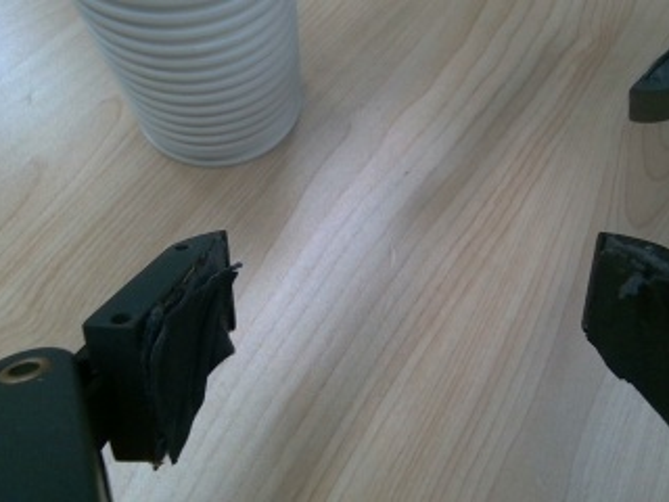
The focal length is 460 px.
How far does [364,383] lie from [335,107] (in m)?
0.124

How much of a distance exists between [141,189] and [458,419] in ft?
0.498

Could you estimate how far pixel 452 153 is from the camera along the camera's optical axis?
201 millimetres

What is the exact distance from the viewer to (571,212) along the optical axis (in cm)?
18.9

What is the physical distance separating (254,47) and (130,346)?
11.7 cm

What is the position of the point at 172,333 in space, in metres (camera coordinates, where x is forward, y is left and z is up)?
(0.074, 0.026, -0.013)

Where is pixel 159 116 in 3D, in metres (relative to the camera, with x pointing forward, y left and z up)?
(0.174, 0.065, 0.050)

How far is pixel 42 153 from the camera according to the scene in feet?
0.645

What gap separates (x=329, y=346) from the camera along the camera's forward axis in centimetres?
16.4

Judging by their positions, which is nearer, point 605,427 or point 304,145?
point 605,427

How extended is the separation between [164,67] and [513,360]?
6.18 inches

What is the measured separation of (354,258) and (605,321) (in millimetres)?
102

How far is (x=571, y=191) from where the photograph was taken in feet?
0.634

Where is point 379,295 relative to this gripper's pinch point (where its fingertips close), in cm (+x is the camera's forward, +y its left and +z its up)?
(6.2, 0.0, -1.5)

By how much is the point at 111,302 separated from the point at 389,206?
0.435ft

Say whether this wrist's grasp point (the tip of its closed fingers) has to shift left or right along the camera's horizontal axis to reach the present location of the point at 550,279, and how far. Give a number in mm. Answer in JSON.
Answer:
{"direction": "right", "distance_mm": 69}

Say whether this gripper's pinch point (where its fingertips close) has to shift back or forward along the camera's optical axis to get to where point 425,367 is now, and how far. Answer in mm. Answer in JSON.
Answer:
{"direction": "forward", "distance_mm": 50}

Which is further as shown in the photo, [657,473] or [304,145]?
[304,145]

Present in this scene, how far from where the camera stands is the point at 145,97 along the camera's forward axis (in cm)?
16.8

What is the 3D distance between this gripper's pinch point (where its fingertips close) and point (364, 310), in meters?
0.063

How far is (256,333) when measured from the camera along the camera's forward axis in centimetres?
16.6

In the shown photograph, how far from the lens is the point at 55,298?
0.170 m

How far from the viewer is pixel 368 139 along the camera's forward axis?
8.00 inches

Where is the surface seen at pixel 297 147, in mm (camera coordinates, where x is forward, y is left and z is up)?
(201, 16, 45)
